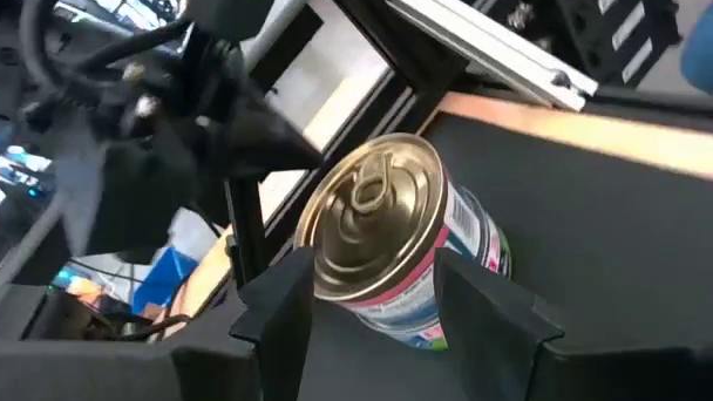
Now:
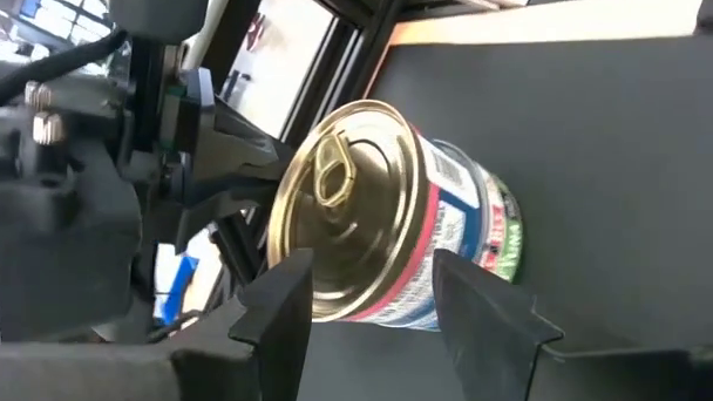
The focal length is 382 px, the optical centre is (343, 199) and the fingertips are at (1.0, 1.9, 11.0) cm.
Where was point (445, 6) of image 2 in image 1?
[499, 89]
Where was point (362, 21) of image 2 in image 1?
[418, 81]
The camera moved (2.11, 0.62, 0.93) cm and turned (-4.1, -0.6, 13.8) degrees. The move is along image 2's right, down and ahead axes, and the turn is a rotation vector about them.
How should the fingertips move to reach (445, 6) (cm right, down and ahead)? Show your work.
Match in image 1: (499, 89)
Lens distortion: small
Corrected for the turn = (499, 89) rotated by (4.1, 0.6, -13.8) degrees = (473, 22)
Parallax in x = 473 - 445 = 28 px
Pixels from centre = 473 - 343 = 130 px
Depth = (focal length * move right - pixels from centre * move ahead) / parallax = (382 * 2.11 - 130 * 0.93) / 28 = (806.02 - 120.9) / 28 = 685.12 / 28 = 24.5 cm
Right of the camera = (x - centre x) * depth / focal length = (445 - 343) * 24.5 / 382 = 6.5 cm
Down from the camera = (y - centre y) * depth / focal length = (6 - 199) * 24.5 / 382 = -12.4 cm
From the fingertips = (right, down, depth) - fingertips = (6.5, -12.4, 24.5) - (1.0, 1.9, 11.0) = (5.5, -14.3, 13.5) cm
If I closed now, would that point be between the fingertips? no
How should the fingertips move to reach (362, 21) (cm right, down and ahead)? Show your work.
Match in image 1: (418, 81)
Lens distortion: small
Corrected for the turn = (418, 81) rotated by (4.1, 0.6, -13.8) degrees = (390, 35)
Parallax in x = 390 - 362 = 28 px
Pixels from centre = 390 - 343 = 47 px
Depth = (focal length * move right - pixels from centre * move ahead) / parallax = (382 * 2.11 - 47 * 0.93) / 28 = (806.02 - 43.71) / 28 = 762.31 / 28 = 27.2 cm
Right of the camera = (x - centre x) * depth / focal length = (362 - 343) * 27.2 / 382 = 1.4 cm
Down from the camera = (y - centre y) * depth / focal length = (21 - 199) * 27.2 / 382 = -12.7 cm
From the fingertips = (right, down, depth) - fingertips = (1.4, -12.7, 27.2) - (1.0, 1.9, 11.0) = (0.4, -14.6, 16.2) cm
If I closed now, would that point be between the fingertips? no
